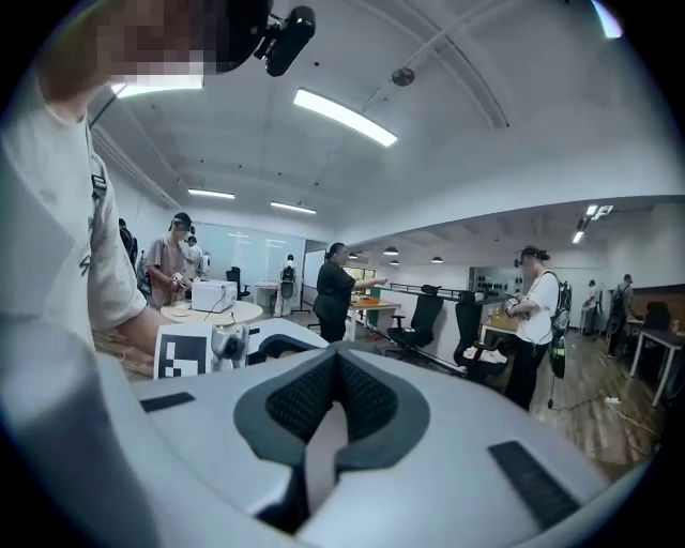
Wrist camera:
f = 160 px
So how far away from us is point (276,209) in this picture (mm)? Looks like 4879 millimetres.
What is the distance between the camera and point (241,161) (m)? Point (241,161) sits about 3.083 metres away.
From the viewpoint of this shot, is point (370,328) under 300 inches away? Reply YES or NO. YES
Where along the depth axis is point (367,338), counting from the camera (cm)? The depth is 299.1 centimetres.
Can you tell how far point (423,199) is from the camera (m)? I'd say 2.528 metres.
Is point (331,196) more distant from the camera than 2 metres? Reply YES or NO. YES
